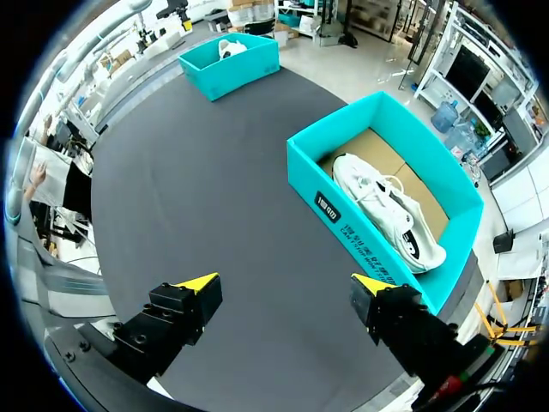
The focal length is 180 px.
Prompt: Estimate the camera's range to the box at x=343, y=227. Answer in a sentence.
Response: From the lens, the box at x=343, y=227 is about 29.3 cm away.

Prompt: Between the spot at x=372, y=239 and the spot at x=207, y=305, which is further from where the shot was taken? Answer in a sentence.
Response: Of the spot at x=207, y=305 and the spot at x=372, y=239, the camera is farther from the spot at x=372, y=239.

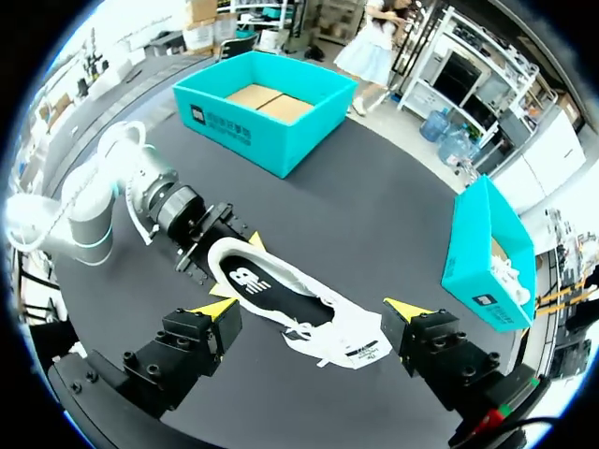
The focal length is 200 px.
Prompt: Estimate the camera's range to the dark insole at x=251, y=283. Answer in a sentence.
Response: From the lens, the dark insole at x=251, y=283 is about 27.0 cm away.

Prompt: Between the spot at x=445, y=175 and the spot at x=234, y=97, which is further from where the shot was taken? Answer in a sentence.
Response: Of the spot at x=234, y=97 and the spot at x=445, y=175, the camera is farther from the spot at x=445, y=175.

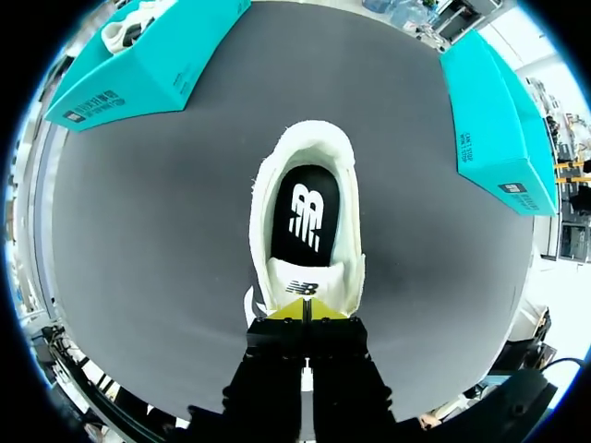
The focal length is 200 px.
Prompt: Estimate the camera's range to the dark insole at x=309, y=217. Answer in a sentence.
Response: From the lens, the dark insole at x=309, y=217 is about 17.4 cm away.

Prompt: Between the spot at x=226, y=365 and the spot at x=290, y=152, which is further from where the shot was taken? Answer in a sentence.
Response: Of the spot at x=290, y=152 and the spot at x=226, y=365, the camera is farther from the spot at x=226, y=365.

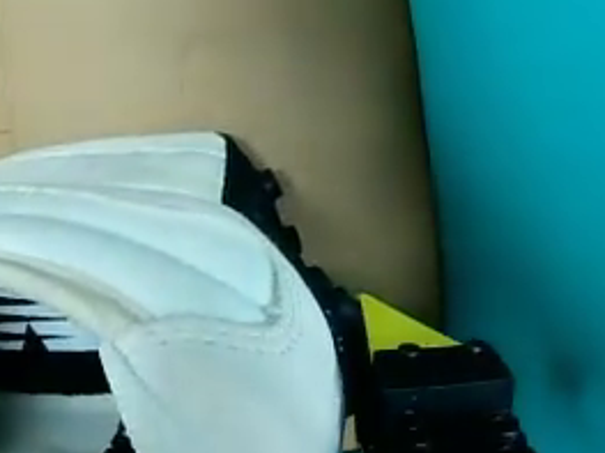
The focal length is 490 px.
Prompt: Estimate the camera's range to the spot at x=560, y=134. Answer in a sentence.
Response: From the lens, the spot at x=560, y=134 is about 7.7 cm away.

Prompt: Between the spot at x=28, y=249 and the spot at x=380, y=42, which is further from where the shot was taken? Answer in a sentence.
Response: Of the spot at x=380, y=42 and the spot at x=28, y=249, the camera is farther from the spot at x=380, y=42.

